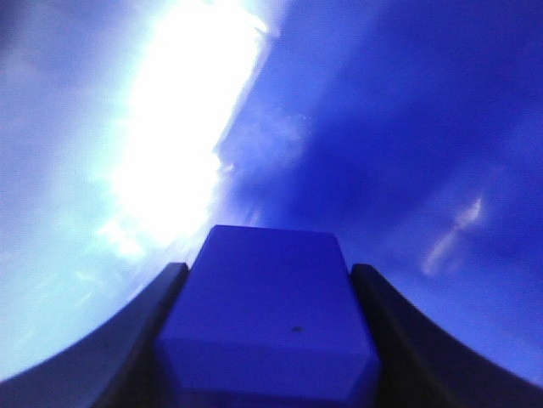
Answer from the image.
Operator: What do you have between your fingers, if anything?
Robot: A flat-sided blue object
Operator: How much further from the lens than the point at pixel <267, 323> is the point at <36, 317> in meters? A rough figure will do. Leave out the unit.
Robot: 0.13
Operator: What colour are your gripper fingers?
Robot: They look black or very dark.
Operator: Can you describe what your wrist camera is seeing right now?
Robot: I see a blue object with flat faces at the bottom centre, between two dark gripper fingers. Behind it is a blurry, shiny blue surface with a very bright white glare on the left side.
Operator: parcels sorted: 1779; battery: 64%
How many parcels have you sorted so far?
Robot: 1779 parcels
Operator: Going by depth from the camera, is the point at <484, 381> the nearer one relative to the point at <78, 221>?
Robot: Yes.
